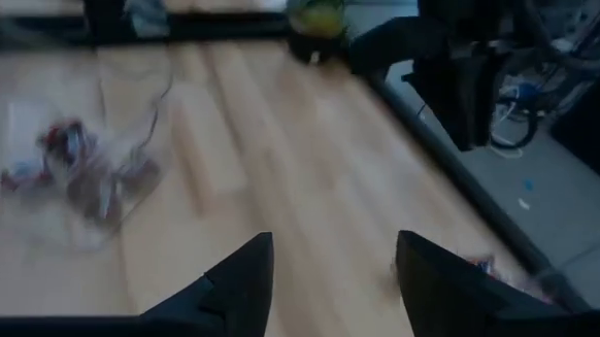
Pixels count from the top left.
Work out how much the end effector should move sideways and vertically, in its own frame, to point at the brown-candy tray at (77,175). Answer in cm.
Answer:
left by 23.9 cm and down by 5.4 cm
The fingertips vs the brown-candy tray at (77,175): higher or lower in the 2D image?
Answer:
lower
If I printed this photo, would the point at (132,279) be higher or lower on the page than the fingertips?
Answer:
lower
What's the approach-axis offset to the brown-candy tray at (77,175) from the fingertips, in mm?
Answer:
233 mm
